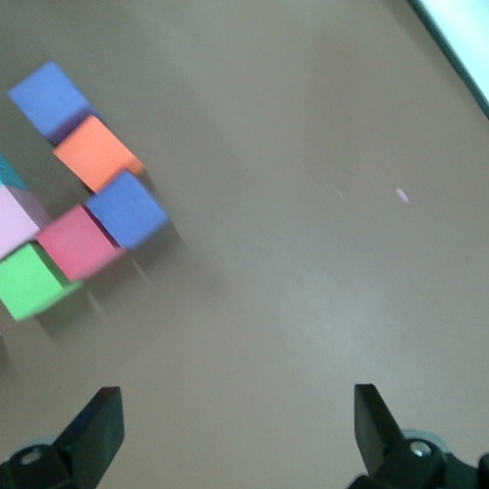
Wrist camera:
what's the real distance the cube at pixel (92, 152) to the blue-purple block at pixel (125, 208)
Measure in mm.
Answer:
74 mm
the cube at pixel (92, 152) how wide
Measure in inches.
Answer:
2.7 in
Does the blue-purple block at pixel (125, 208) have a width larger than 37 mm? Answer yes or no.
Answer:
yes
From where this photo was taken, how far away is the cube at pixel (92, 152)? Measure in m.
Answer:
0.429 m
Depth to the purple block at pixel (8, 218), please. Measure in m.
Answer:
0.414 m
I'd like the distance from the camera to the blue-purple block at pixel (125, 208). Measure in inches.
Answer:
16.6 in
